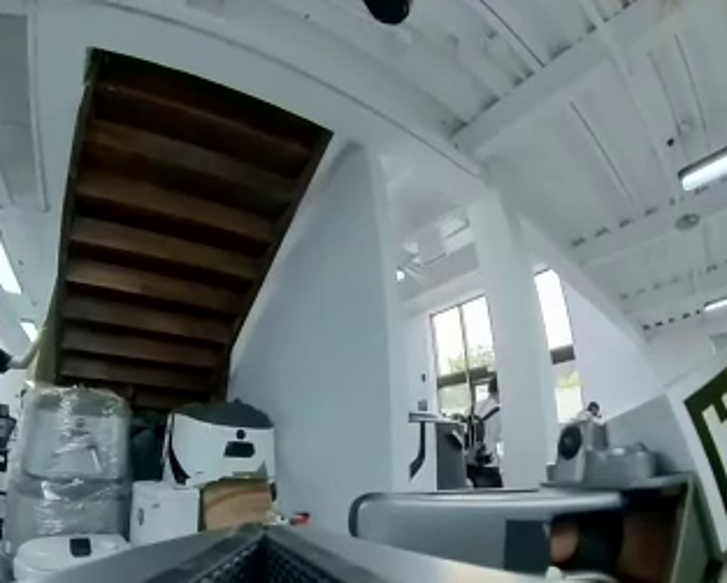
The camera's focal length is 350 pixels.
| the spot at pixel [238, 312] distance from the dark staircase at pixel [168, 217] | 83 centimetres |
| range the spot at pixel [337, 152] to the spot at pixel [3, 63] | 195 centimetres |
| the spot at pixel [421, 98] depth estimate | 197 centimetres |
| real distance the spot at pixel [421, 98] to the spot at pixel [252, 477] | 217 centimetres |
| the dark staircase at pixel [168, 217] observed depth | 182 centimetres |
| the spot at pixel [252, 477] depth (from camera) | 134 centimetres |
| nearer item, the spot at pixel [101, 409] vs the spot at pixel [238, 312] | the spot at pixel [101, 409] |
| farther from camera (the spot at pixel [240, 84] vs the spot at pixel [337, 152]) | the spot at pixel [337, 152] |
